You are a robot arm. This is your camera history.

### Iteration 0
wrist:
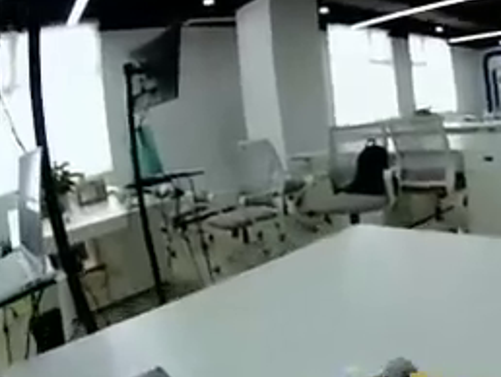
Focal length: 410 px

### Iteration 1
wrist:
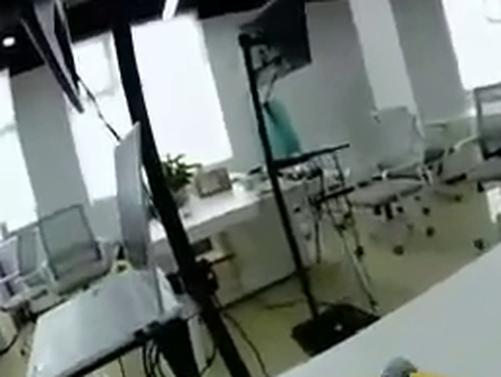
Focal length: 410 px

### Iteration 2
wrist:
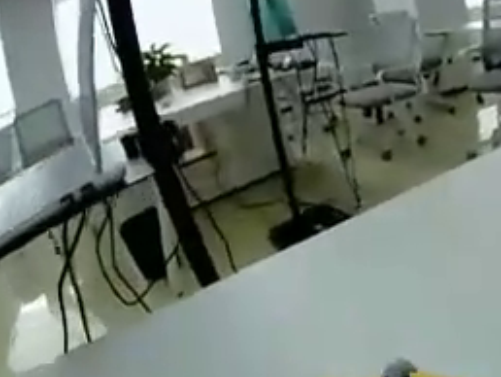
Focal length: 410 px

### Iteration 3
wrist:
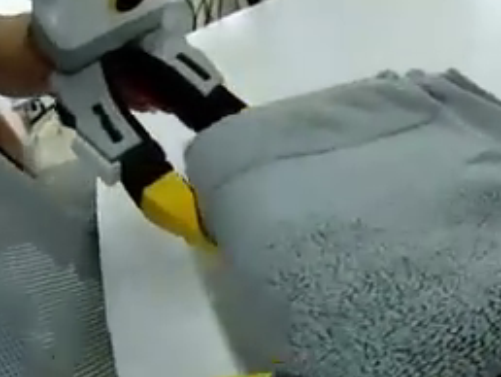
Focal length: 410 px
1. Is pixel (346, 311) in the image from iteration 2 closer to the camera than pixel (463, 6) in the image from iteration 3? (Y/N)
Y.
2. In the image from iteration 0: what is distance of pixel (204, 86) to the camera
Approximately 5.20 m.
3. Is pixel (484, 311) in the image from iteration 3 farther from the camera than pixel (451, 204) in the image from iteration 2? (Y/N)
N.
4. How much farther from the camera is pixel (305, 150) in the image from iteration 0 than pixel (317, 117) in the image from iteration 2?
1.48 m.
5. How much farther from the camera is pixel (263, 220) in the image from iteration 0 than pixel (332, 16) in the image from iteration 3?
2.69 m.
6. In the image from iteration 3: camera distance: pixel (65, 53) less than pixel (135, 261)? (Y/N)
Y.
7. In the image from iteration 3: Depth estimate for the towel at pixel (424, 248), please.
Approximately 0.13 m.
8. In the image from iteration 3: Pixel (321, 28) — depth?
Approximately 0.50 m.
